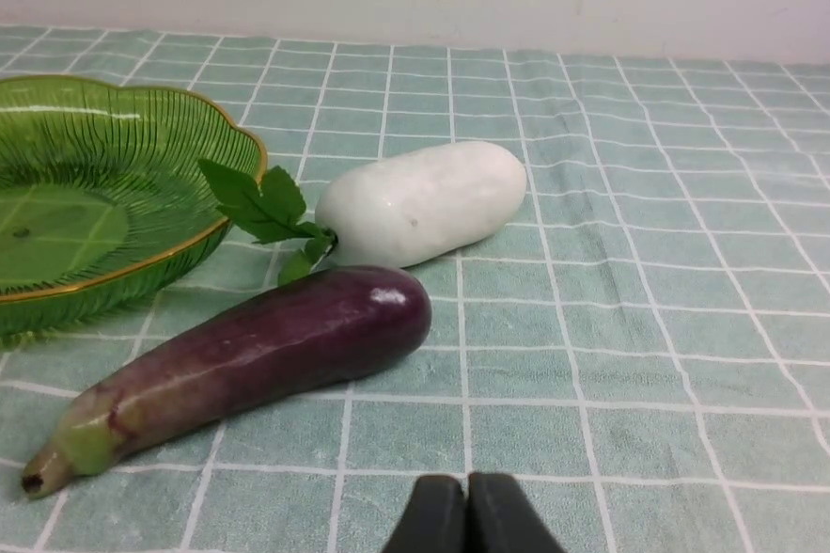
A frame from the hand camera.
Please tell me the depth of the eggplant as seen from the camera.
Around 32.0 cm

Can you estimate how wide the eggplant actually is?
Around 3.7 cm

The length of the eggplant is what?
Around 15.1 cm

